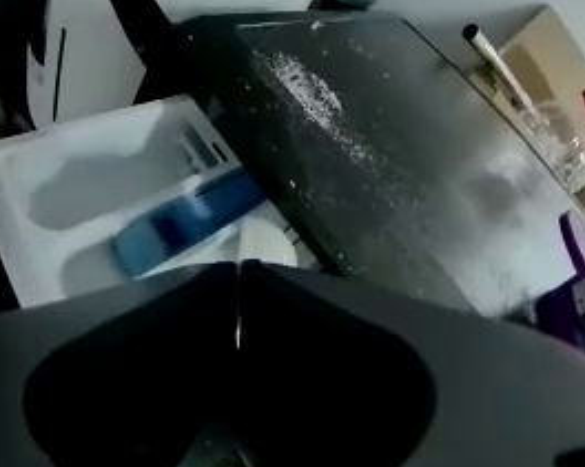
Less than 0.046 m between the lens and the spot at <156, 284>?
no

Measure the drawer at <105, 182> to the blue insert at <185, 220>, straight line. I need it in meters.
0.067 m

what depth is the blue insert at <185, 220> at
I need it in meters.
0.207 m

depth of the drawer at <105, 182>
I need it in meters.
0.213 m

I'd like to know the distance between the spot at <27, 213> and the spot at <517, 211>. I need it in meters.
0.432 m

Camera-to-spot at <27, 213> range? I need it in meters.
0.144 m

